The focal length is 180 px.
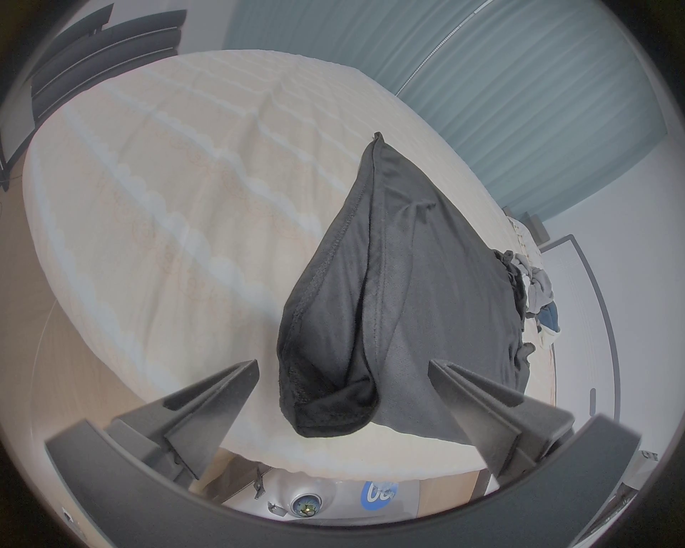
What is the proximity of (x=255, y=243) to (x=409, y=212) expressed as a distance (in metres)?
0.19

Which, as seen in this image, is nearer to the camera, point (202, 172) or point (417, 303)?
point (202, 172)

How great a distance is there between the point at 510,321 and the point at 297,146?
1.689 ft

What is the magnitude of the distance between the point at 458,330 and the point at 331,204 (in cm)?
21.0

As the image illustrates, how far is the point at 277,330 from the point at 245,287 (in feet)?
0.11

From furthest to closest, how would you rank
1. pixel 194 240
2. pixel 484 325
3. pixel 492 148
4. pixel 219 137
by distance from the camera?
pixel 492 148 > pixel 484 325 > pixel 219 137 > pixel 194 240

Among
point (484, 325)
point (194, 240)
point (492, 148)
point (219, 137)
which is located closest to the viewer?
point (194, 240)

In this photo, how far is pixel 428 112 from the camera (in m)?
0.98

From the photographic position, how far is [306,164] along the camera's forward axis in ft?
0.58

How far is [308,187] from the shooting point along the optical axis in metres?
0.17

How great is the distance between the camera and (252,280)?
113mm

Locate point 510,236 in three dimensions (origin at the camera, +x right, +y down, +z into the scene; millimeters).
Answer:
(944, -210, 799)

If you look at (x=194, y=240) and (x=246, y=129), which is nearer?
(x=194, y=240)

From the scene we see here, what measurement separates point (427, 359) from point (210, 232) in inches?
8.19

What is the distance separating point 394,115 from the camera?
1.569 ft

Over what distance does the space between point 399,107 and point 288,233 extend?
90.7 centimetres

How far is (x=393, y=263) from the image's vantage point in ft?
0.55

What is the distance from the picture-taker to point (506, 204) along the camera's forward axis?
1.24 metres

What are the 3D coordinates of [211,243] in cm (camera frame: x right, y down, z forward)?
(-8.6, -2.0, 10.5)

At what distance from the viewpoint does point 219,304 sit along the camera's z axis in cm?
9.7

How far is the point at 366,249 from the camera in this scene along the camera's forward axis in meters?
0.17

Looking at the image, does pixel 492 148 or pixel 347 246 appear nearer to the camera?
pixel 347 246

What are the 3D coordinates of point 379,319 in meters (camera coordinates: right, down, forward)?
(0.028, 0.034, 0.133)
